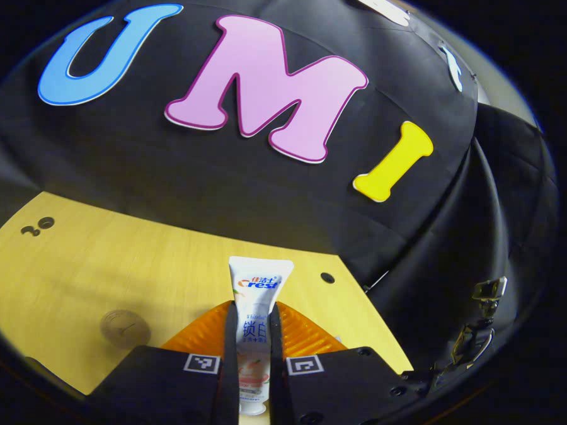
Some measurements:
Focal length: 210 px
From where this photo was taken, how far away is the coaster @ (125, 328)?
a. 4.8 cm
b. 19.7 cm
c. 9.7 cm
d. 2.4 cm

b.

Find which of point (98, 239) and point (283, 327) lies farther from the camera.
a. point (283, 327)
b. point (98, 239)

b.

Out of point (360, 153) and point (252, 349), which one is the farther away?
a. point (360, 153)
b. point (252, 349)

a.

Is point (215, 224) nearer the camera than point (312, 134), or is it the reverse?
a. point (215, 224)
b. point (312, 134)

b.

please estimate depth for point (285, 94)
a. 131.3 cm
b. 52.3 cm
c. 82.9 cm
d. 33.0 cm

d.

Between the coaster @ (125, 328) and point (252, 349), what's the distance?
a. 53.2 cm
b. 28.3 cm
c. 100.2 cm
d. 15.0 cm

b.

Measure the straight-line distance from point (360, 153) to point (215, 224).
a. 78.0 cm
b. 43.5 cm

b.

